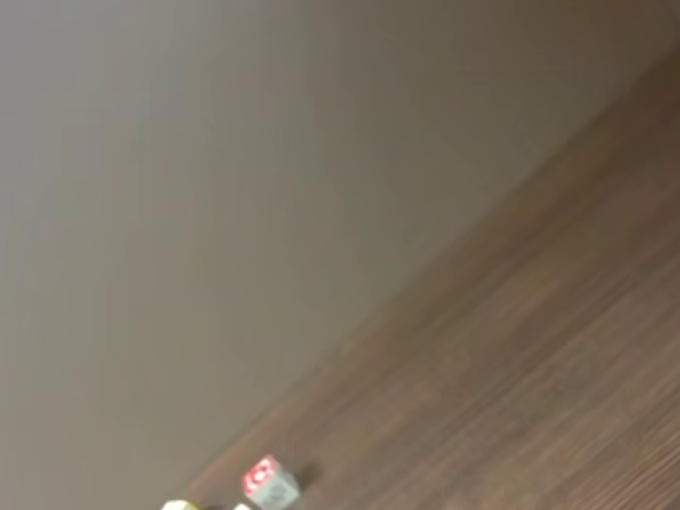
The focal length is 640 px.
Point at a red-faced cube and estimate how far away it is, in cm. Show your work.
Position in the image: (271, 491)
Edges: (252, 468), (288, 505)
Size in pixels = √((288 − 252)² + (505 − 468)²) = 52 px
Actual size ≈ 3.9 cm
Depth = focal length × actual size / size in pixels = 640 × 3.9 / 52 = 48.0 cm
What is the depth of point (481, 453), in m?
0.383
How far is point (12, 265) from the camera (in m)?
0.567
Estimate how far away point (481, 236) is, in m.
0.606
